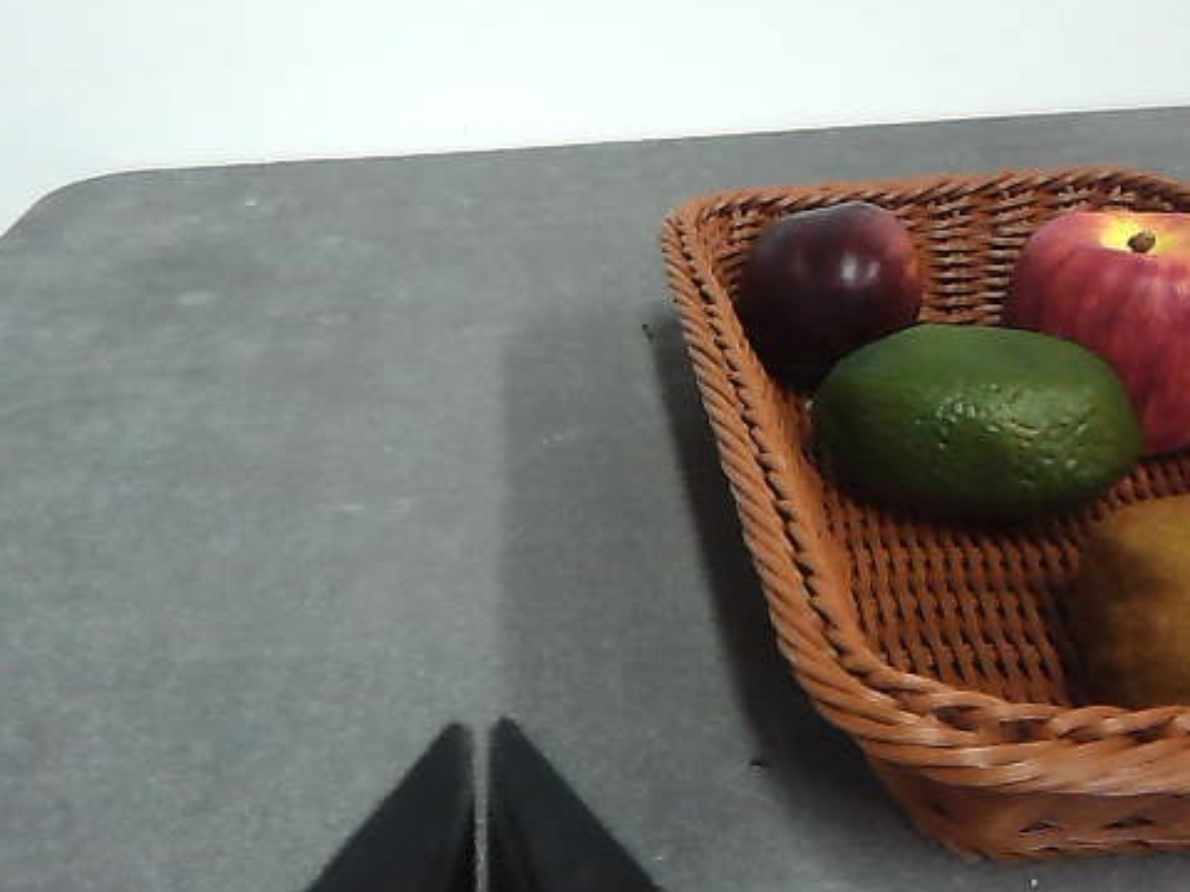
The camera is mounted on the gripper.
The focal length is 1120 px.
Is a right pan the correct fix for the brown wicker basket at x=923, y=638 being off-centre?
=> yes
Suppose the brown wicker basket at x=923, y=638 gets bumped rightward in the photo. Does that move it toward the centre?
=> no
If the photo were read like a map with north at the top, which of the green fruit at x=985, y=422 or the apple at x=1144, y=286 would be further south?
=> the green fruit
